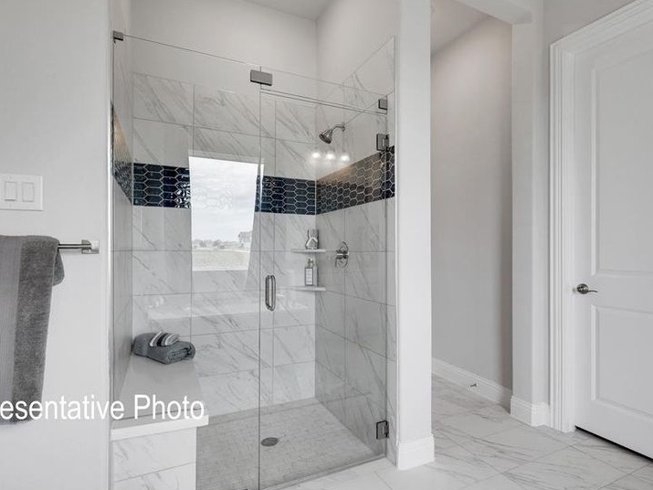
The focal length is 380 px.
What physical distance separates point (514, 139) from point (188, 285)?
2.19 m

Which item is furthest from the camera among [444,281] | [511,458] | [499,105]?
[444,281]

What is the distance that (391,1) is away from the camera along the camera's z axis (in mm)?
2018

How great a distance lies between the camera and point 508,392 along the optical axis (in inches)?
105

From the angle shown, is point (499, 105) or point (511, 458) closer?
point (511, 458)

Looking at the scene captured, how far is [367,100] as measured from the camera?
2131 millimetres

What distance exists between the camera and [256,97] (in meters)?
1.95

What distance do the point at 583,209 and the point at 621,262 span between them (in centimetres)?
37

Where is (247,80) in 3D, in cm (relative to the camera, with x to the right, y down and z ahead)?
(-39, -82, 195)

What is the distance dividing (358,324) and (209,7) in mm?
2448

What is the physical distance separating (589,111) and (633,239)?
2.56 ft

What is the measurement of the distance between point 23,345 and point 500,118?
2974mm

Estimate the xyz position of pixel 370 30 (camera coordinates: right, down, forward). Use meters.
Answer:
(0.26, -1.24, 2.22)

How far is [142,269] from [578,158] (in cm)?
252

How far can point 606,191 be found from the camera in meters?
2.09

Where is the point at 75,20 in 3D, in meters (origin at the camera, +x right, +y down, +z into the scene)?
(-0.81, -0.72, 1.27)

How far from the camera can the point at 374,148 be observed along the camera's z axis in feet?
6.83

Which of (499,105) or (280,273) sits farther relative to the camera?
(499,105)

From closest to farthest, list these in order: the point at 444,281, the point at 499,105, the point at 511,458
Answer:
1. the point at 511,458
2. the point at 499,105
3. the point at 444,281

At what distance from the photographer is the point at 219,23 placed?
2812mm

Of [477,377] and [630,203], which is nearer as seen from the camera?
[630,203]

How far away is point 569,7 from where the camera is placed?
2.27m

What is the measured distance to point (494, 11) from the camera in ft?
7.79
